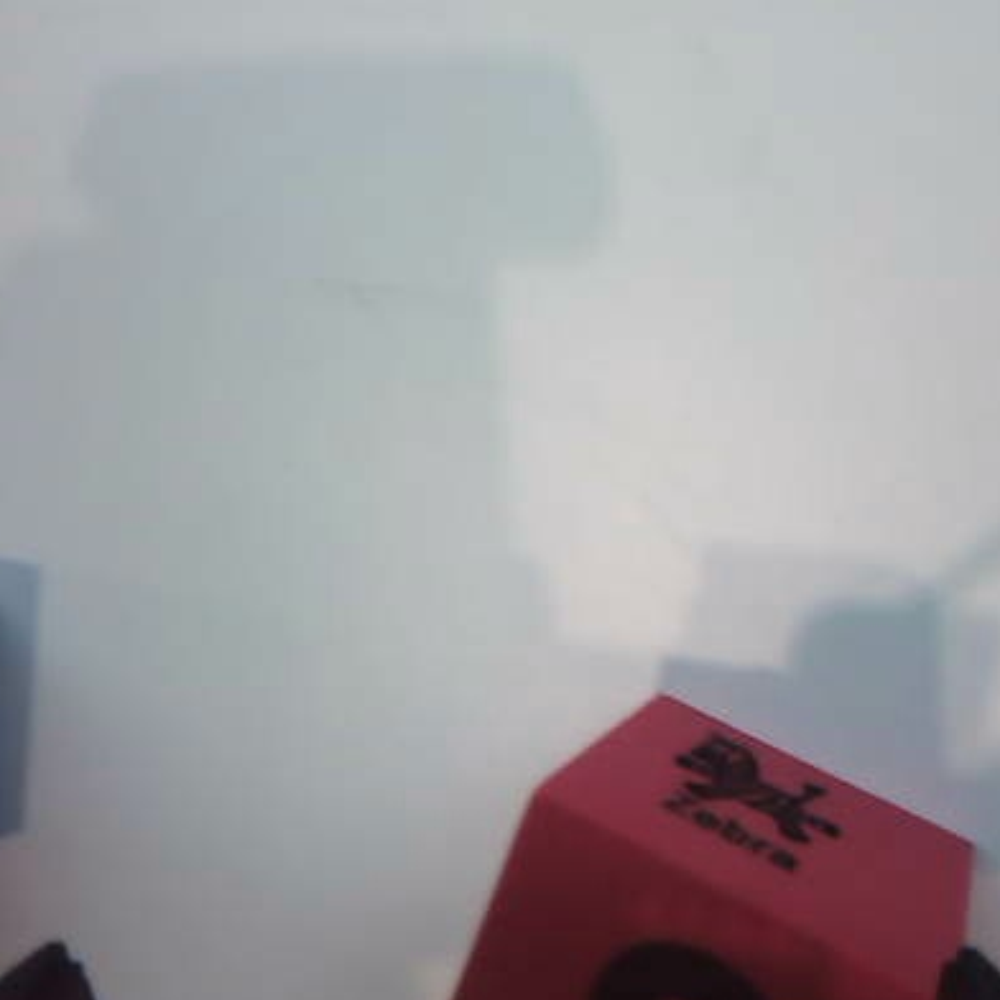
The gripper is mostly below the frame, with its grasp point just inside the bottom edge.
**For this image, determine the depth of the red block. Use cm. Tell me briefly.**
Approximately 12.4 cm.

**My fingers vs the red block: how far apart, left to right, in cm? Tell me briefly.**
Close to 1.9 cm right.

